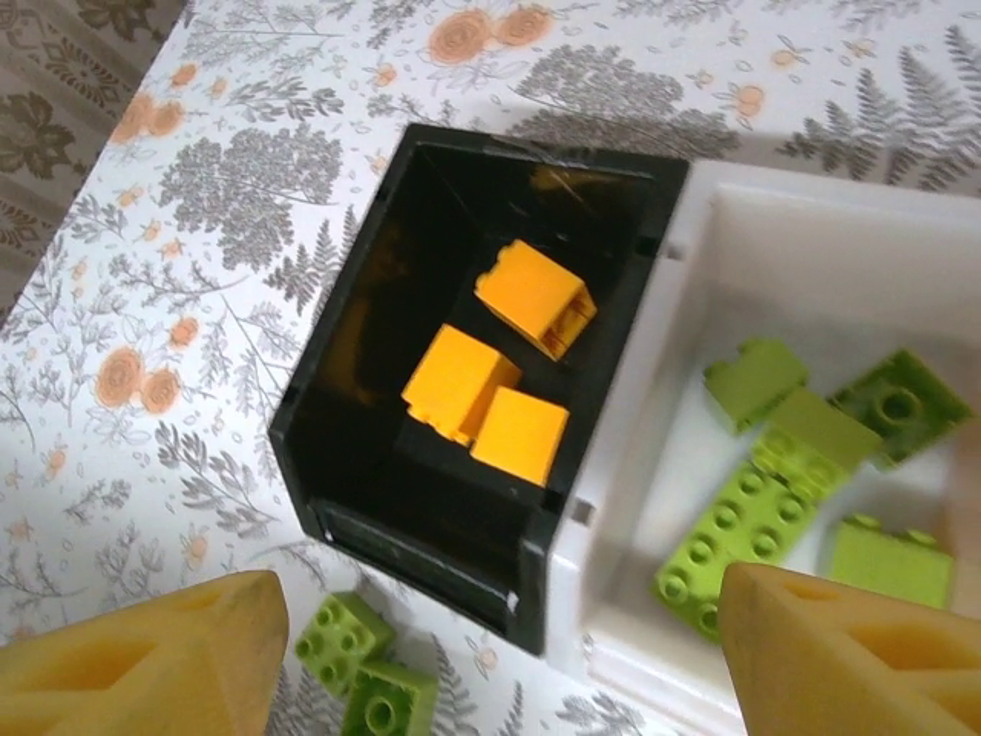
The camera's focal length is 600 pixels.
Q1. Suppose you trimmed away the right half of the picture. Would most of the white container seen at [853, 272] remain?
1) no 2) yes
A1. 1

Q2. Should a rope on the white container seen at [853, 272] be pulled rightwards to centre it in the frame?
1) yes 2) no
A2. 2

